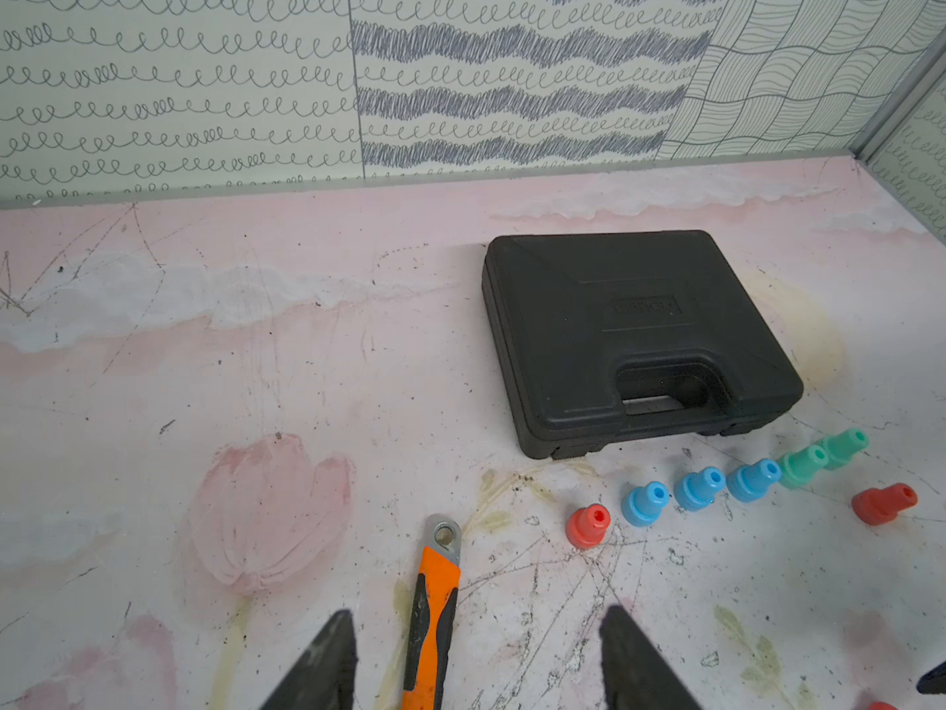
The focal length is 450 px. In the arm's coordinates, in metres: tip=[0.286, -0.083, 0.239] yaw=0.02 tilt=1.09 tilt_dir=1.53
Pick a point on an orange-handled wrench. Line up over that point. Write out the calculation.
Orange-handled wrench: pixel (429, 649)
Spot straight below the gripper: (439, 691)
Error right in the image ≈ -0.007 m
Error up in the image ≈ 0.020 m
Image right, in the arm's axes = (cos(yaw), sin(yaw)) = (cos(0.02), sin(0.02)) = (1.000, 0.020)
Image up, in the arm's axes = (-sin(yaw), cos(yaw)) = (-0.020, 1.000)
Move = error right × image right + error up × image up = -0.007 × (1.000, 0.020) + 0.020 × (-0.020, 1.000) = (-0.007, 0.020) m
New position = tip + move = (0.286, -0.083) + (-0.007, 0.020) = (0.279, -0.063) m
Distance to move = √((-0.007)² + 0.020²) = 0.021 m
Lined up to begin with (within 0.02 m)? 0.021 ≥ 0.02, so no
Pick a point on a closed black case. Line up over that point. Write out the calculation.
Closed black case: pixel (635, 330)
Spot straight below the gripper: (439, 691)
Error right in the image ≈ 0.146 m
Error up in the image ≈ 0.227 m
Image right, in the arm's axes = (cos(yaw), sin(yaw)) = (cos(0.02), sin(0.02)) = (1.000, 0.020)
Image up, in the arm's axes = (-sin(yaw), cos(yaw)) = (-0.020, 1.000)
Move = error right × image right + error up × image up = 0.146 × (1.000, 0.020) + 0.227 × (-0.020, 1.000) = (0.141, 0.230) m
New position = tip + move = (0.286, -0.083) + (0.141, 0.230) = (0.427, 0.147) m
Distance to move = √(0.141² + 0.230²) = 0.270 m
Lined up to begin with (within 0.02 m)? 0.270 ≥ 0.02, so no
